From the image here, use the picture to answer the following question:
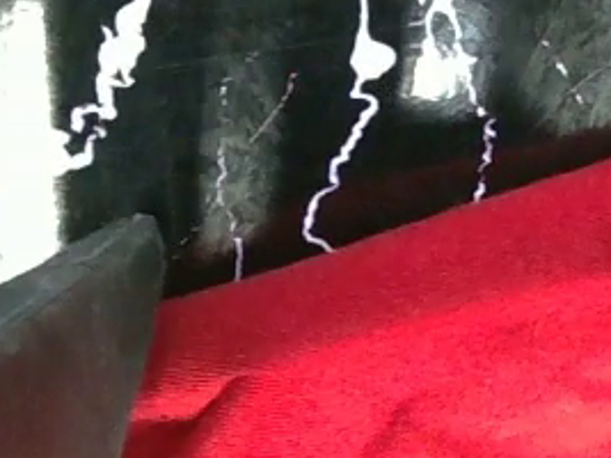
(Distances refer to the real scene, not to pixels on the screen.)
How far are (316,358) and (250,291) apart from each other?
1.6cm

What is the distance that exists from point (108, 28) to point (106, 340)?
0.163ft

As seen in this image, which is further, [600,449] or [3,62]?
[600,449]

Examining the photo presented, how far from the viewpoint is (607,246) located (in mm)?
149

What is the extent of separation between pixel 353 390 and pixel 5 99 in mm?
75

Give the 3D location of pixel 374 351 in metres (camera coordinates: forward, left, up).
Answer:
(0.153, -0.012, -0.020)

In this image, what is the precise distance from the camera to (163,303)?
158 mm

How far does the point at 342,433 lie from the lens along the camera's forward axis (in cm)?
16.0

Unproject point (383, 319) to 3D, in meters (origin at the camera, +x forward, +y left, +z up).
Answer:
(0.151, -0.013, -0.015)

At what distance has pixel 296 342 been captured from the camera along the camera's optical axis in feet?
0.498

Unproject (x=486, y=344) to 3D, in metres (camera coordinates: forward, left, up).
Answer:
(0.156, -0.032, -0.020)

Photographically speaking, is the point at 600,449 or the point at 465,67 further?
the point at 600,449

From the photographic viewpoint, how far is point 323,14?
0.471ft

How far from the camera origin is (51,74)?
146 millimetres

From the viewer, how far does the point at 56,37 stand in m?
0.144

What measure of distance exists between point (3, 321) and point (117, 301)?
3.1 centimetres

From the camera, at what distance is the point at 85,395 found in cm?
12.1

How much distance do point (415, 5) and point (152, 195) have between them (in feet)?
0.179

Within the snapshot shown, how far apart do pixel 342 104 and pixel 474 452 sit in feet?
0.227

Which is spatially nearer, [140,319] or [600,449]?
[140,319]

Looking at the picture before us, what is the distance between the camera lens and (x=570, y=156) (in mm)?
155
